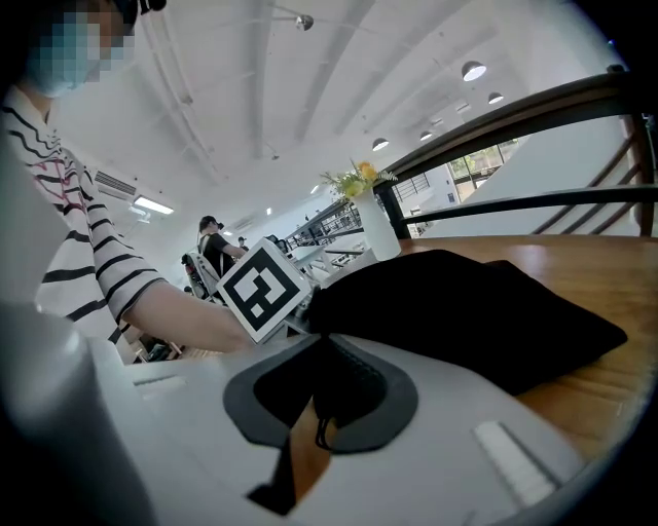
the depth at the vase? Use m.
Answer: Maybe 0.49 m.
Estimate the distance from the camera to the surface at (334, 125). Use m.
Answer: I'd say 3.63 m.
